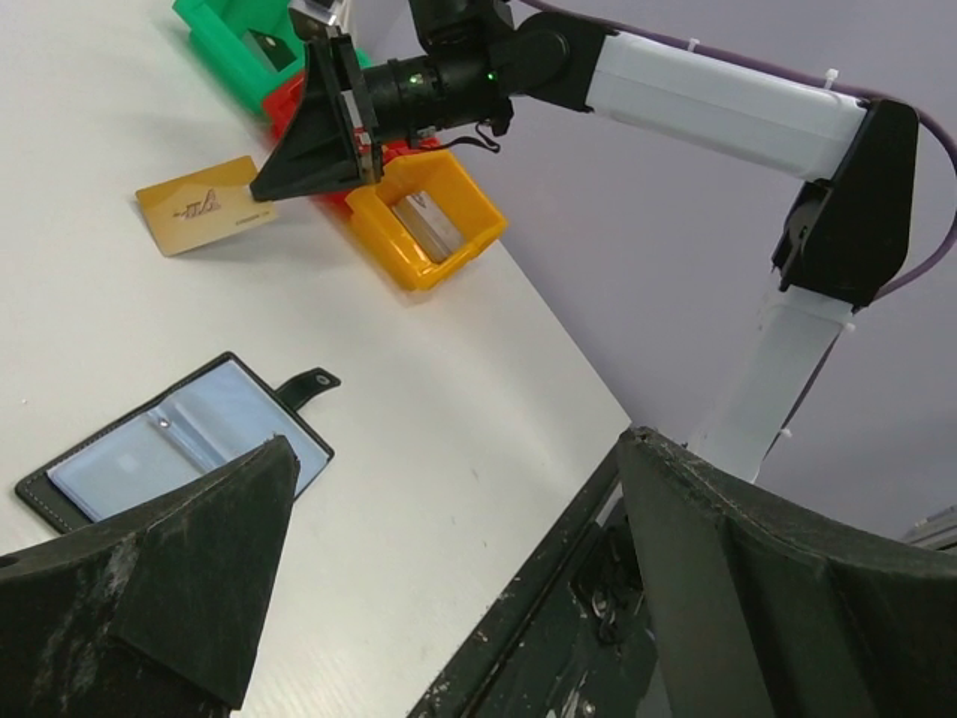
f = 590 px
- Which is true of the gold card compared with the black cover at (38, 492): it is farther from the camera, or it is closer to the camera?
= farther
- Getting the card holder at (220, 412) to the black cover at (38, 492) means moving it which way on screen, right or left?
= left
- How should the gold card at (207, 205) be displaced, using the camera's left/right, up/down and forward/back directions, so that it sits where the card holder at (220, 412) is? In inches, please.
= 1.4 to the right; 5.7 down; 2.2 back
